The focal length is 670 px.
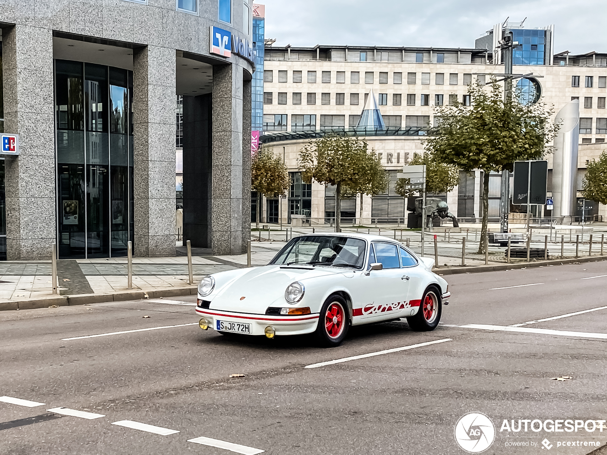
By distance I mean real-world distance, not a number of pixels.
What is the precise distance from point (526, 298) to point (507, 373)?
7.76m

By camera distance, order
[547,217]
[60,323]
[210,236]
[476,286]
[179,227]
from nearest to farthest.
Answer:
[60,323] → [476,286] → [210,236] → [179,227] → [547,217]

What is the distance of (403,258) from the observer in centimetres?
985

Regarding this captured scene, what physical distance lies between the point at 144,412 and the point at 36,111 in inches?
688

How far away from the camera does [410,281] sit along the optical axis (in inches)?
379

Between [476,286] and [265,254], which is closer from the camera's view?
[476,286]

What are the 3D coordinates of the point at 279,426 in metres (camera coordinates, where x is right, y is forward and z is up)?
(-0.19, 5.08, -1.52)

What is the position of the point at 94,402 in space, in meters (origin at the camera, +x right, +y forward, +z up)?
(-1.79, 5.68, -1.50)

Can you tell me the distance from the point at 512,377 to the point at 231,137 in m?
19.9

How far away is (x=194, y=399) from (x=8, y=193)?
17155mm

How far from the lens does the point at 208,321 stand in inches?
328

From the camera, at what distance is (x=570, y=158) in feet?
228

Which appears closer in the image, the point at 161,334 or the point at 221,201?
the point at 161,334

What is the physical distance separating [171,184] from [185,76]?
223 inches

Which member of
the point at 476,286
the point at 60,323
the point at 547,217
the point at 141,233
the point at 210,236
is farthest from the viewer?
the point at 547,217

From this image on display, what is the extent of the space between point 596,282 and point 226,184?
13.5 metres

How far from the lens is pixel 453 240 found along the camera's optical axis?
141ft

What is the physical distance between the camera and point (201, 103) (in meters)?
29.8

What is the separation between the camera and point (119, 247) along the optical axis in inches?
965

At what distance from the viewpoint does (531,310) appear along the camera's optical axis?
12.4 metres

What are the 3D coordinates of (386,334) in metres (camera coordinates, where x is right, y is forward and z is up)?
(1.20, 9.55, -1.54)

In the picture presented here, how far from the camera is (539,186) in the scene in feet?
80.5

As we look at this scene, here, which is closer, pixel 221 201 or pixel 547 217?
pixel 221 201
